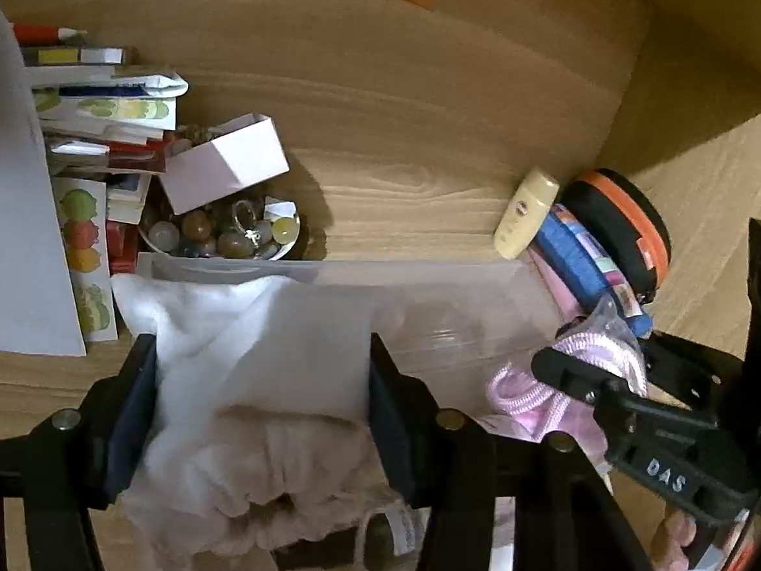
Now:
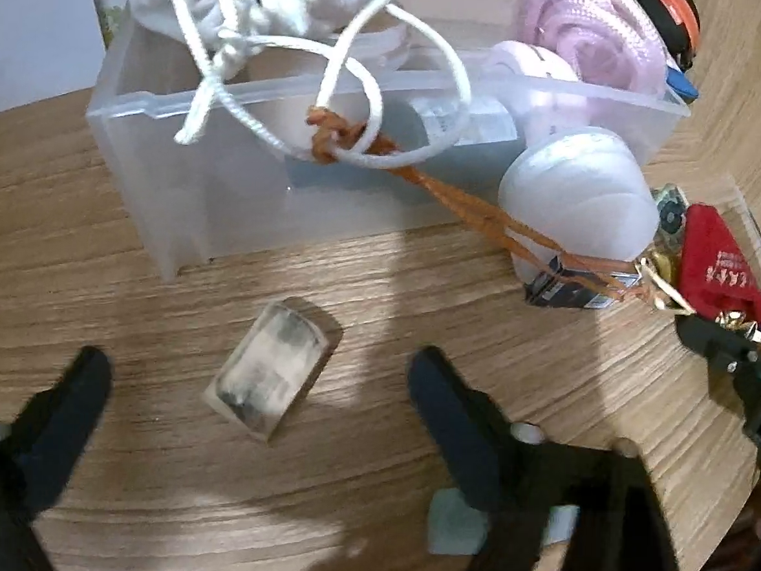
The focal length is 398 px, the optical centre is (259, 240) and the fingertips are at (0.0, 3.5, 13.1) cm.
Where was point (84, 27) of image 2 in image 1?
[59, 306]
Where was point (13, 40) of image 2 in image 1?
out of view
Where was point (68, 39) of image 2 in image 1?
[40, 313]
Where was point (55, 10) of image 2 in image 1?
[27, 284]
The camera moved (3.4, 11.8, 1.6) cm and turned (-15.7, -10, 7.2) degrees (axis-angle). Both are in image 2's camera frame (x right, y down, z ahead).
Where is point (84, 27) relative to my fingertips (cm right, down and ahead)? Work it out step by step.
Match in image 1: (59, 306)
Lens distortion: too large to triangulate
Estimated depth ~ 19.5 cm
Right of the camera ~ -10.4 cm
Down from the camera ~ -12.7 cm
Offset = (right, down, depth) - fingertips = (-10.4, -12.7, 19.5) - (0.0, 3.5, 13.1) = (-10.4, -16.2, 6.4) cm
Between the fingers? no
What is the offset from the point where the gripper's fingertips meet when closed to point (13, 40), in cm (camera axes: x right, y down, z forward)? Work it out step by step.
Match in image 1: out of view, so can't triangulate
Estimated depth ~ 18.7 cm
Right of the camera ~ -15.1 cm
Down from the camera ~ -12.3 cm
Offset = (right, down, depth) - fingertips = (-15.1, -12.3, 18.7) - (0.0, 3.5, 13.1) = (-15.1, -15.8, 5.6) cm
Between the fingers? no
